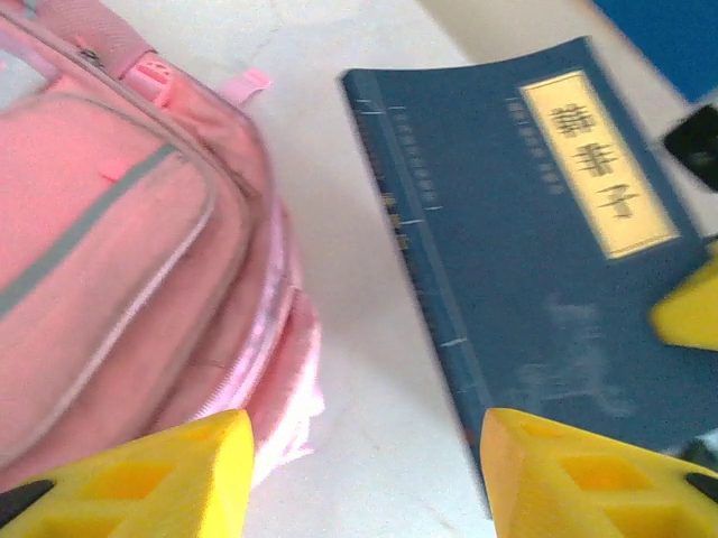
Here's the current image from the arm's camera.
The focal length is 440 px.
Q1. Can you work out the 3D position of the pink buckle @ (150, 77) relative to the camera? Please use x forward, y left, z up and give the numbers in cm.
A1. (33.2, 15.9, 14.3)

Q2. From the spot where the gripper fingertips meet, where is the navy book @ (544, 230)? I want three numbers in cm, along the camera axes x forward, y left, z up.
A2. (9.7, -7.8, 5.0)

